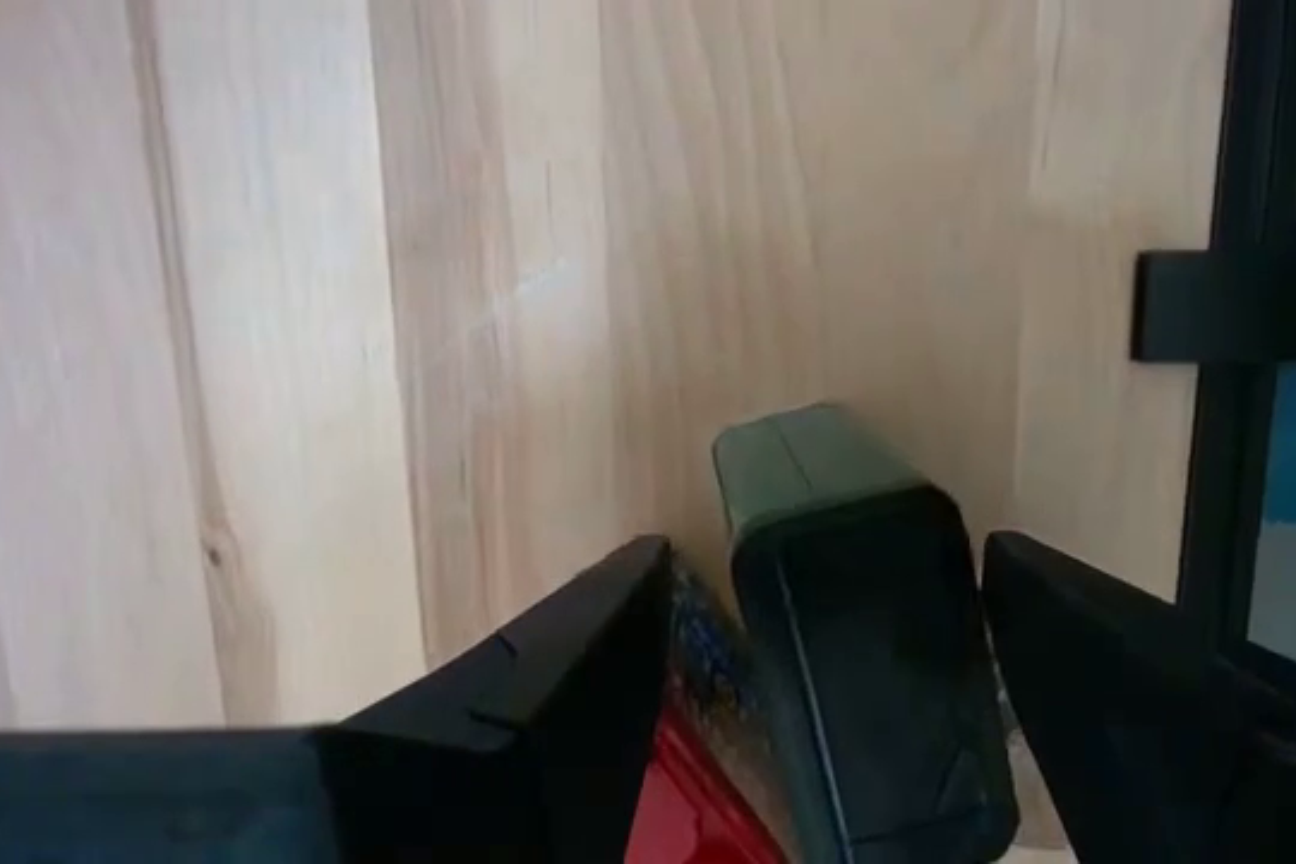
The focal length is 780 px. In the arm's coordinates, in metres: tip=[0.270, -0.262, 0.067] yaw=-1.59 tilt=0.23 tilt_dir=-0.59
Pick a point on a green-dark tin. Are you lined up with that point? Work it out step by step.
Green-dark tin: at (848, 627)
Where the gripper would land: (817, 575)
Gap right in the image ≈ 0.002 m
Gap up in the image ≈ -0.003 m
Image right, in the arm's axes = (cos(yaw), sin(yaw)) = (cos(-1.59), sin(-1.59)) = (-0.019, -1.000)
Image up, in the arm's axes = (-sin(yaw), cos(yaw)) = (1.000, -0.019)
Move = gap right × image right + gap up × image up = 0.002 × (-0.019, -1.000) + (-0.003) × (1.000, -0.019) = (-0.003, -0.002) m
Target = tip + move = (0.270, -0.262) + (-0.003, -0.002) = (0.267, -0.264) m
Distance to move = √((-0.003)² + (-0.002)²) = 0.004 m
Lined up (within 0.02 m)? 0.004 < 0.02, so yes
